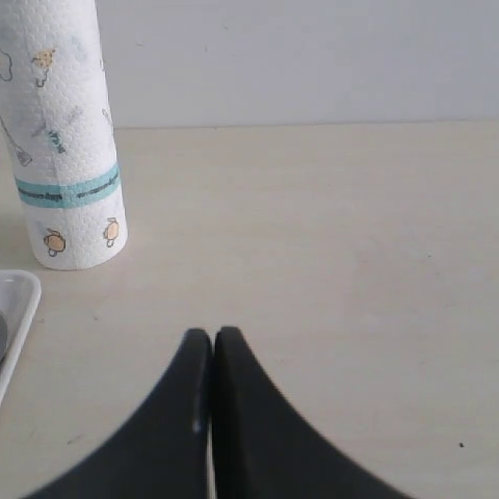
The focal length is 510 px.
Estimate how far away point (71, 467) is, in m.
0.288
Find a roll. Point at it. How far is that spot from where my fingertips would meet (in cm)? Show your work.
Where the fingertips would meet: at (214, 364), depth ≈ 12.0 cm
Roll: at (42, 44), depth ≈ 33.3 cm
Ahead = object depth - fingertip depth = 33.3 - 12.0 = 21.3 cm
Right of the fingertips ≈ -11.2 cm
Down from the fingertips ≈ -15.1 cm
Distance = √(ahead² + right² + down²) = √(21.3² + (-11.2)² + (-15.1)²) = 28.4 cm
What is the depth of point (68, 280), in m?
0.421
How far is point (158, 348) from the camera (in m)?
0.357
